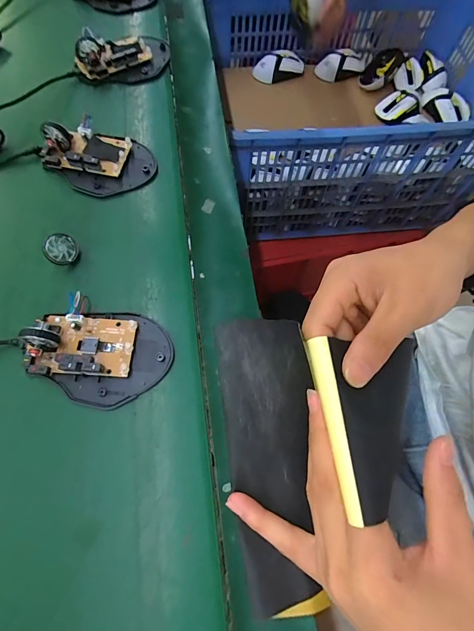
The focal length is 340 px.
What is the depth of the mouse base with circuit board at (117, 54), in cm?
38.1
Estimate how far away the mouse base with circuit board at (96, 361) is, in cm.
24.9
